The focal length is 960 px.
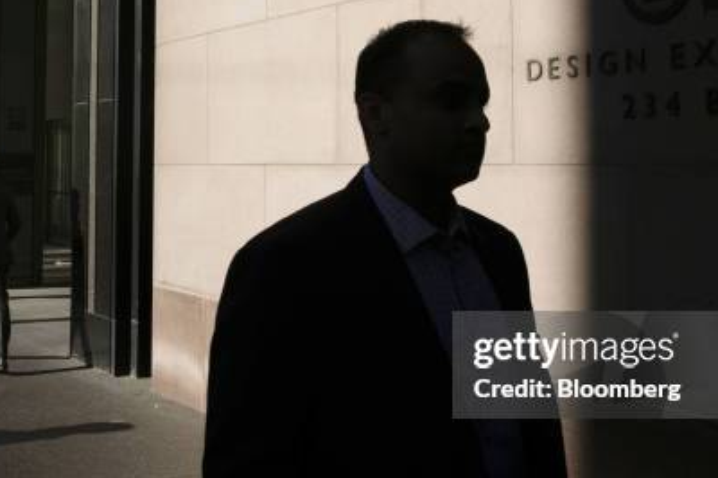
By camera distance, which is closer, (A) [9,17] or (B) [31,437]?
(B) [31,437]

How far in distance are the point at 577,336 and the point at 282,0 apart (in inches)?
148

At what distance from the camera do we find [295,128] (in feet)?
23.6

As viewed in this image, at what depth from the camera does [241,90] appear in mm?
7906

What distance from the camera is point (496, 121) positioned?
542 centimetres

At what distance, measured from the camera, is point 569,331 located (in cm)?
500

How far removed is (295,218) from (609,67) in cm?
302

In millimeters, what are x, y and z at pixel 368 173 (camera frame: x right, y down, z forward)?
(24, -158, 2327)

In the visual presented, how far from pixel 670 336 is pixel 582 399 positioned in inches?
24.1

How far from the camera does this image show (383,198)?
2.27 meters

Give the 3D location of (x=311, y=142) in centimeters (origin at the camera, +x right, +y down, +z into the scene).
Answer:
(-35, -70, 701)

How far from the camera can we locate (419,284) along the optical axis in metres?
2.22

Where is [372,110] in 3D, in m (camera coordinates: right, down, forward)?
(0.03, -0.31, 2.30)

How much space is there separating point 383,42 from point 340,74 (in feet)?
14.9

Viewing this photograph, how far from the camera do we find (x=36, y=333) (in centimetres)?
1209

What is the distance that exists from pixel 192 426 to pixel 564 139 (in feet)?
13.5

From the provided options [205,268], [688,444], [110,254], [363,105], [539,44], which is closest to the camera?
[363,105]

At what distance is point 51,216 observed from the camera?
2883 centimetres

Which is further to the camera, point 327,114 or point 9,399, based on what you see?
point 9,399

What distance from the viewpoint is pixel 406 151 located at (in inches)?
89.3

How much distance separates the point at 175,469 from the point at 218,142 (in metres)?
2.93

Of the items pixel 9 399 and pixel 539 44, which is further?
pixel 9 399

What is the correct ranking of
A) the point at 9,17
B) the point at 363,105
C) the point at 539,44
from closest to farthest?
the point at 363,105 → the point at 539,44 → the point at 9,17
